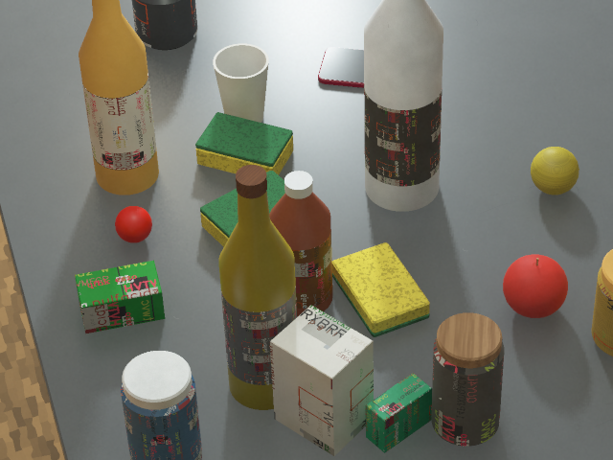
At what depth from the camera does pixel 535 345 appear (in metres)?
2.04

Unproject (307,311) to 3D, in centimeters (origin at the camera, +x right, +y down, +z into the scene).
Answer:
(0.1, 8.4, 191.6)

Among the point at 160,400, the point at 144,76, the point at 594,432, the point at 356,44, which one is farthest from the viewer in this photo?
the point at 356,44

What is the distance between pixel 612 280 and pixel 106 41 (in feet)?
2.02

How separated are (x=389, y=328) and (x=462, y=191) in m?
0.24

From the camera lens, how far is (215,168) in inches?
88.82

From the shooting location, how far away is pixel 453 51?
7.904 feet

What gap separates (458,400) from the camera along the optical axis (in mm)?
1885

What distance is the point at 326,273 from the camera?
2048 mm

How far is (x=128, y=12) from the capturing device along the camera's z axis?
2486 mm

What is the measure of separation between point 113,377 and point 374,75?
1.435 ft

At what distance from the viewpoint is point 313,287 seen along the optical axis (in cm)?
204.7

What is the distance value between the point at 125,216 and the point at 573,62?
0.63 meters

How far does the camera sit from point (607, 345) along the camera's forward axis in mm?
2010

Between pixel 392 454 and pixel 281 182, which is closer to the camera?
pixel 392 454

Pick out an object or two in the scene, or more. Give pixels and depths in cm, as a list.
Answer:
- ball (133, 224): 214.1 cm
- box (120, 296): 204.8 cm

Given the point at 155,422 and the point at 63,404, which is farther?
the point at 63,404

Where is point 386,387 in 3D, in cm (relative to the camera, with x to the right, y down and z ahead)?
(8.5, 16.8, 200.0)
